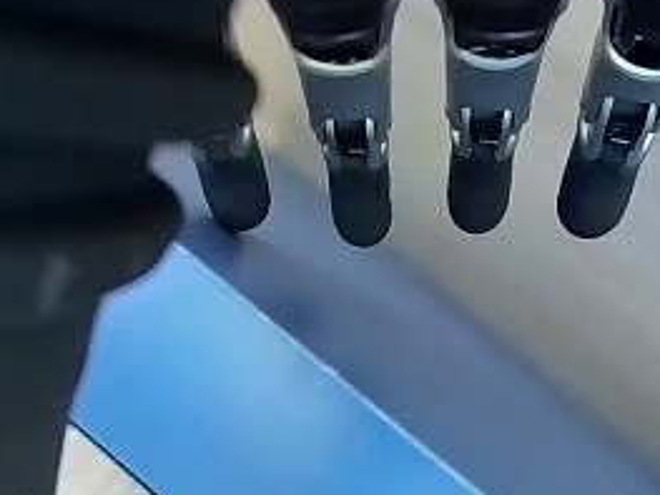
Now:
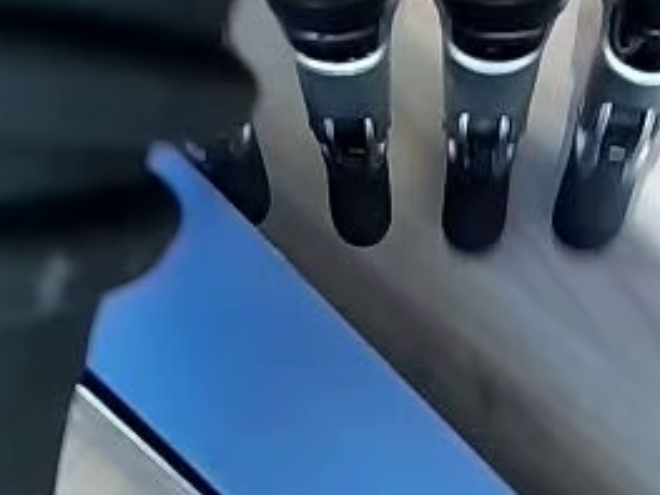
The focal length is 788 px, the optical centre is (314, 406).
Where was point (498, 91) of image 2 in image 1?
on the gripper
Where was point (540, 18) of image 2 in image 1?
on the gripper
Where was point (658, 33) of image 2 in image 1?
on the gripper
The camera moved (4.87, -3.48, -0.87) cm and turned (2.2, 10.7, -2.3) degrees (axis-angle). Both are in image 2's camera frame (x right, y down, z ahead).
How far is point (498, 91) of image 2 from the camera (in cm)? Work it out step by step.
Match in image 1: it moves with the camera, so can't triangulate
Depth by eye ≈ 12.3 cm
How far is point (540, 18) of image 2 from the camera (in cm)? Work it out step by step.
Match in image 1: it moves with the camera, so can't triangulate
Depth by eye ≈ 10.4 cm
